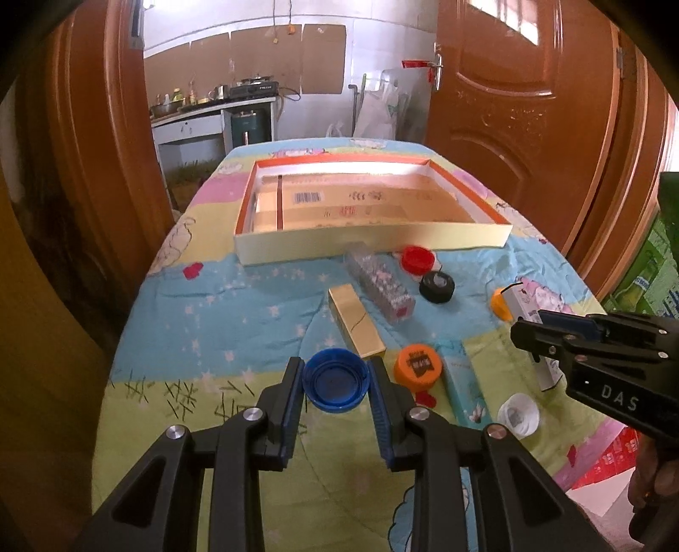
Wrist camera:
closer to camera: the labelled orange cap at x=418, y=367 or the blue cap at x=335, y=378?
(a) the blue cap
(b) the labelled orange cap
Answer:
a
Determine the physical width of the red cap at x=418, y=259.
(a) 58 millimeters
(b) 30 millimeters
(c) 16 millimeters
(d) 8 millimeters
Answer:
b
Need depth of the black cap at x=437, y=286 from the camera.
(a) 111 millimeters
(b) 202 millimeters
(c) 61 millimeters
(d) 33 millimeters
Answer:
b
